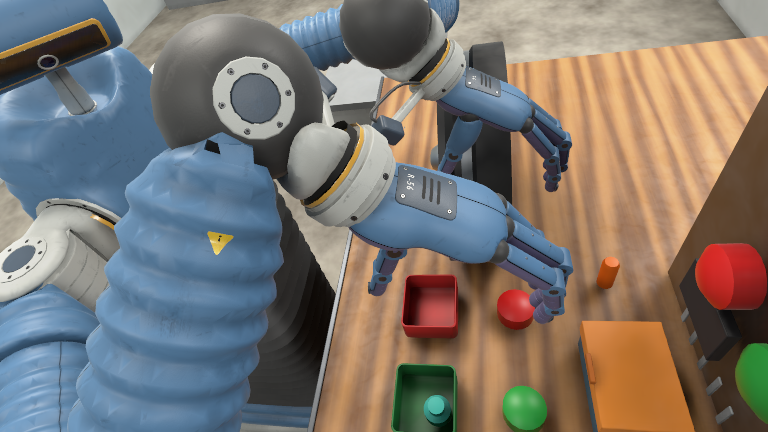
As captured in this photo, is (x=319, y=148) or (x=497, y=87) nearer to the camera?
(x=319, y=148)

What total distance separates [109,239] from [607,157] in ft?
3.092

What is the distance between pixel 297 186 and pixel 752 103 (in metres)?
1.117

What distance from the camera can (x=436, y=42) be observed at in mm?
418

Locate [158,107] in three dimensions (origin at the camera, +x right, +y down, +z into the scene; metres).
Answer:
(-0.106, -0.051, 0.204)

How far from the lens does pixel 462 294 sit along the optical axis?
0.777m

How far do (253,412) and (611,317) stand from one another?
43.62 inches

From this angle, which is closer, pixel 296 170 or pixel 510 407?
pixel 296 170

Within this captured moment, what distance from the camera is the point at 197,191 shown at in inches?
7.74

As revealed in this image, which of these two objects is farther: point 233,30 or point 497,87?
point 497,87

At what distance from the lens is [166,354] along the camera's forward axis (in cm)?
20.1

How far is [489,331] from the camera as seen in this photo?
72.3cm

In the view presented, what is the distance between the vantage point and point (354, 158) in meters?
0.236

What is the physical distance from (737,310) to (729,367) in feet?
0.264

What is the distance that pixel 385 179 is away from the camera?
0.246m

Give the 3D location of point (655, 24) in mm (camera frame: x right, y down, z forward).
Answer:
(1648, -1162, 2643)

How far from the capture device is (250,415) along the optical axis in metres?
1.384

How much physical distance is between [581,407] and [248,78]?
0.645 meters

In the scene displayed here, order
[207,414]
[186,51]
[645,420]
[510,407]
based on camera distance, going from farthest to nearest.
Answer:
[510,407] > [645,420] > [207,414] > [186,51]

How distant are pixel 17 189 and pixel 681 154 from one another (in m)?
1.173

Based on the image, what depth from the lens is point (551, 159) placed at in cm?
48.4

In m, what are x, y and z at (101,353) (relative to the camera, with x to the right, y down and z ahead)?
(-0.133, 0.065, 0.205)

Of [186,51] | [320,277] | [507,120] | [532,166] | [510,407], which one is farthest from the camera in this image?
[320,277]
